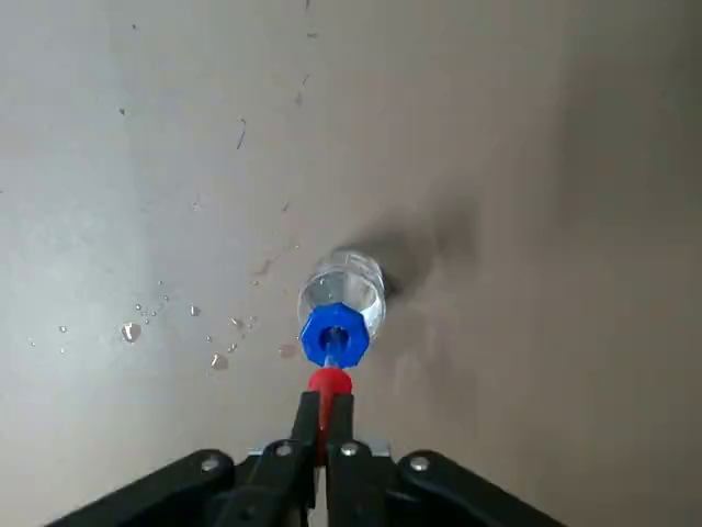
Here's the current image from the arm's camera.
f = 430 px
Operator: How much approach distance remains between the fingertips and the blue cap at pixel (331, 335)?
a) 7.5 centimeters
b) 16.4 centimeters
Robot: a
